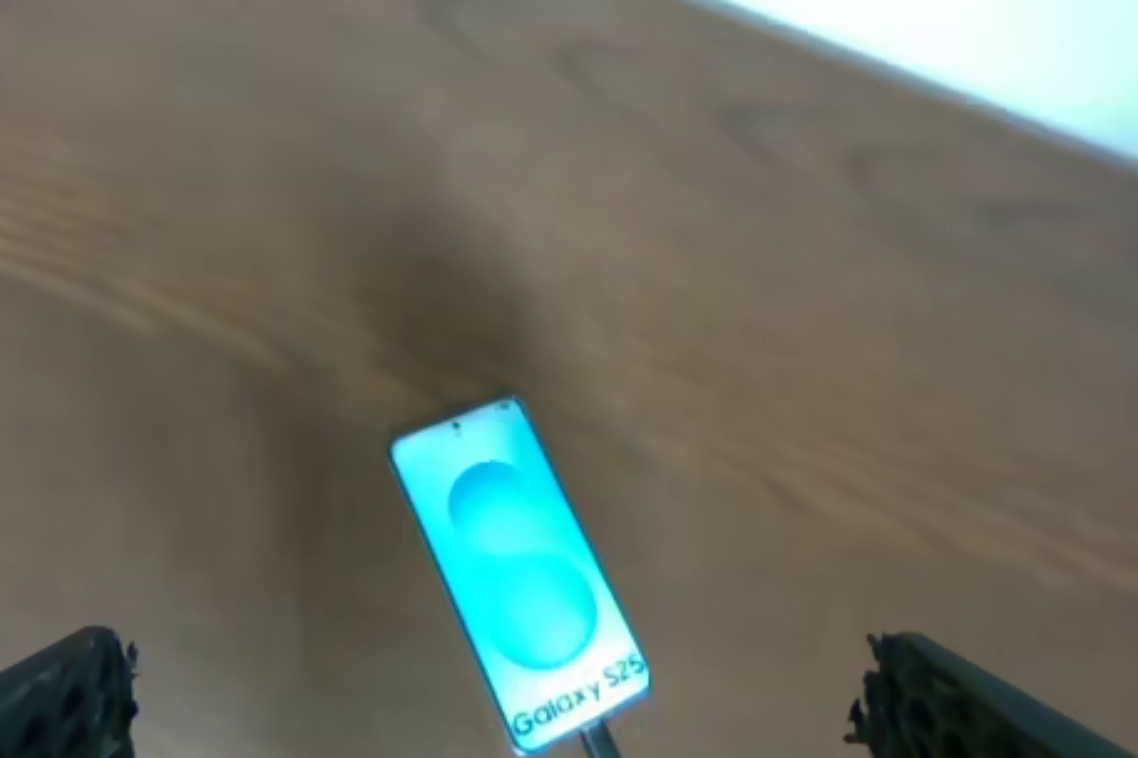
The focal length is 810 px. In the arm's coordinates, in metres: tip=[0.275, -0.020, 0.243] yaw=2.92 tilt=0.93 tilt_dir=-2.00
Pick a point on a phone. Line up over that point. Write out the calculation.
Phone: at (542, 617)
Where the gripper would land: (317, 744)
Offset right in the image ≈ 0.090 m
Offset up in the image ≈ 0.052 m
Image right, in the arm's axes = (cos(yaw), sin(yaw)) = (cos(2.92), sin(2.92)) = (-0.976, 0.220)
Image up, in the arm's axes = (-sin(yaw), cos(yaw)) = (-0.220, -0.976)
Move = offset right × image right + offset up × image up = 0.090 × (-0.976, 0.220) + 0.052 × (-0.220, -0.976) = (-0.099, -0.031) m
Target = tip + move = (0.275, -0.020) + (-0.099, -0.031) = (0.176, -0.051) m
Length of the move = √((-0.099)² + (-0.031)²) = 0.104 m
Lined up before the move (within 0.02 m)? 0.104 ≥ 0.02, so no
